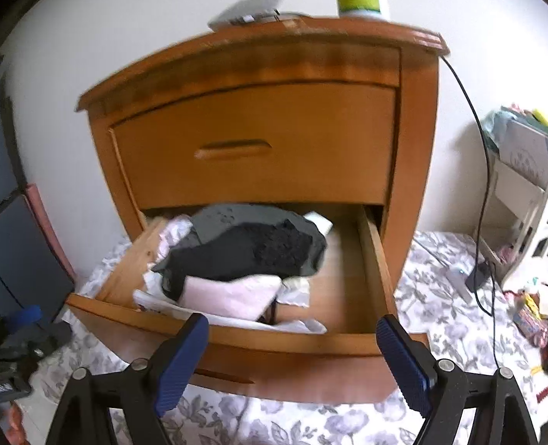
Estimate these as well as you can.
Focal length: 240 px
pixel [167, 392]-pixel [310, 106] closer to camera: Pixel [167, 392]
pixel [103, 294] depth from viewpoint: 25 cm
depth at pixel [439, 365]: 6 cm
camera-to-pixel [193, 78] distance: 23 cm
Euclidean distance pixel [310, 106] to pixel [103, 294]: 35 cm
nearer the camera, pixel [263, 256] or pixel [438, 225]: Pixel [263, 256]
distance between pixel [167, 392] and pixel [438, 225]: 81 cm
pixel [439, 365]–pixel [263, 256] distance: 19 cm
